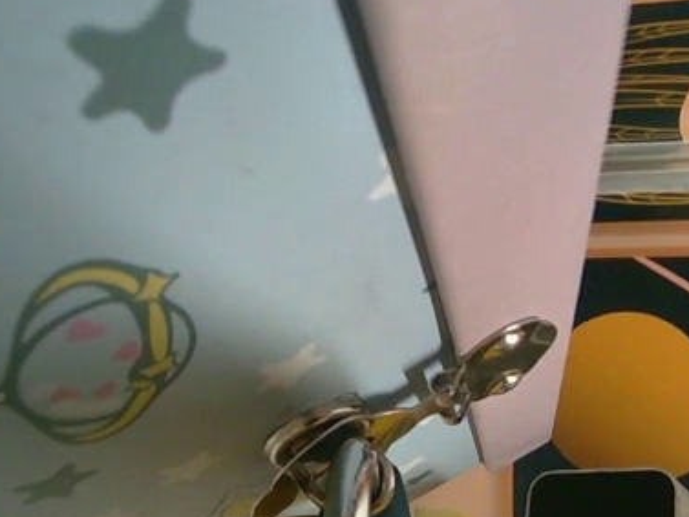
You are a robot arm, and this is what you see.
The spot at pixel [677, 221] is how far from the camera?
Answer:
In this image, the depth of the spot at pixel [677, 221] is roughly 783 mm.
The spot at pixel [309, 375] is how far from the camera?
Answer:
In this image, the depth of the spot at pixel [309, 375] is roughly 77 mm.
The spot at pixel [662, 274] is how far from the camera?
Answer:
In this image, the depth of the spot at pixel [662, 274] is roughly 762 mm.
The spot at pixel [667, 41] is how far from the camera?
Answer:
In this image, the depth of the spot at pixel [667, 41] is roughly 650 mm.
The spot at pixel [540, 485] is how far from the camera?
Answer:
In this image, the depth of the spot at pixel [540, 485] is roughly 200 mm.
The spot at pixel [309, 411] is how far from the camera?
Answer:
In this image, the depth of the spot at pixel [309, 411] is roughly 82 mm.
